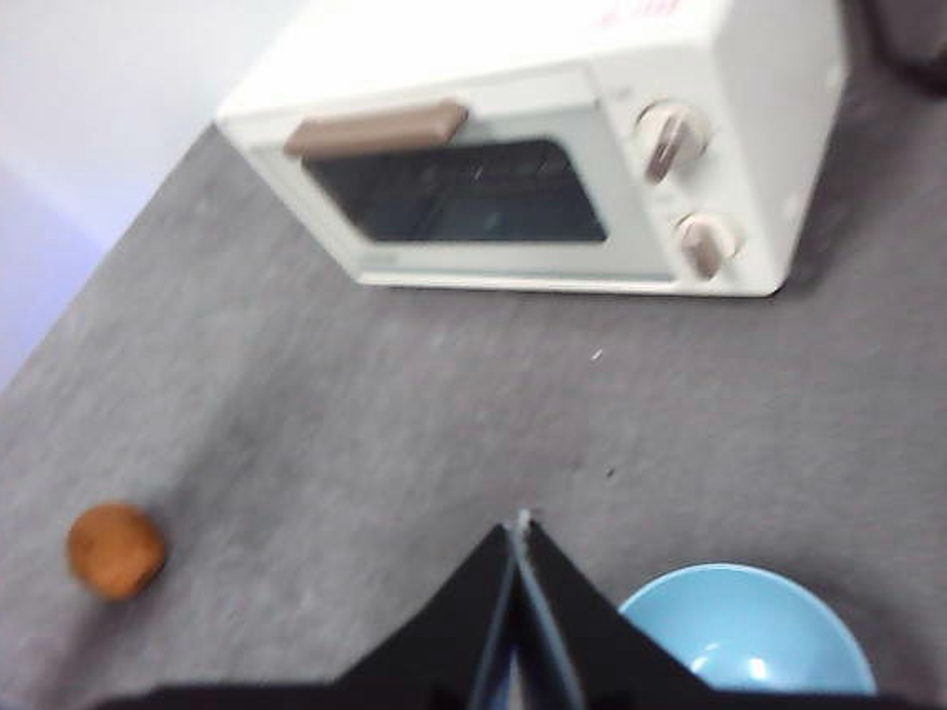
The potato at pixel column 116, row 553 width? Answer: 73 millimetres
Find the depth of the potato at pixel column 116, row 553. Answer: 544 millimetres
